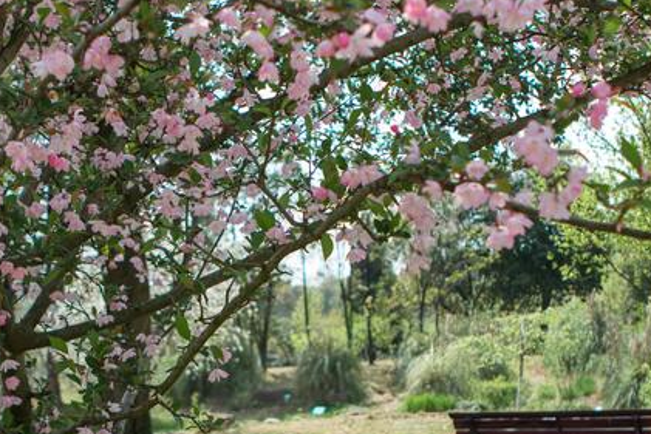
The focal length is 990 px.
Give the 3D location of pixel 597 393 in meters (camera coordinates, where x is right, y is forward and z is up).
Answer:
(3.70, 13.71, -2.41)

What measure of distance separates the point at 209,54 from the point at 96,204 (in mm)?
792

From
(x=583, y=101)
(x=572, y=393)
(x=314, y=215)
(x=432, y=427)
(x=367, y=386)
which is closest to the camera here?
(x=583, y=101)

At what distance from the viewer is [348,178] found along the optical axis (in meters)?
2.49

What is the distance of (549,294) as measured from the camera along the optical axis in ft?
95.8

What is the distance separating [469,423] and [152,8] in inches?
203

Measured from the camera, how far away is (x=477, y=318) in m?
18.0

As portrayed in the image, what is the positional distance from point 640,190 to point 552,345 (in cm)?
1344

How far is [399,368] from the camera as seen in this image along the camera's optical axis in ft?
57.5

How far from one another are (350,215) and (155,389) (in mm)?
1135

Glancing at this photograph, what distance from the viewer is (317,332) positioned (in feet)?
61.8

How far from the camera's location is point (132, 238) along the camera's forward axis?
358 cm

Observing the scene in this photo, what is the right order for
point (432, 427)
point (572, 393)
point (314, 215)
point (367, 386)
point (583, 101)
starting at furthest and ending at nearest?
point (367, 386) → point (572, 393) → point (432, 427) → point (314, 215) → point (583, 101)

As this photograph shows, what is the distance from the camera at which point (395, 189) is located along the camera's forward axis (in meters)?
2.22

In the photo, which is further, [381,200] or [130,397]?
[130,397]

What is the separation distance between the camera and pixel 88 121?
3281 millimetres

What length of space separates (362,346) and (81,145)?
63.8ft

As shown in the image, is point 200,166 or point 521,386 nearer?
point 200,166

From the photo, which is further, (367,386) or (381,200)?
(367,386)

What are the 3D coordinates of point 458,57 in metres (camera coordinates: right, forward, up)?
(0.56, 4.24, 0.67)

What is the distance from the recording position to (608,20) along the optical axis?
2839 mm

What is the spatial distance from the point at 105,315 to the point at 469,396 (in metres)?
12.0

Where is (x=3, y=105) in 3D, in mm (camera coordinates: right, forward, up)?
(-813, 2484, 282)
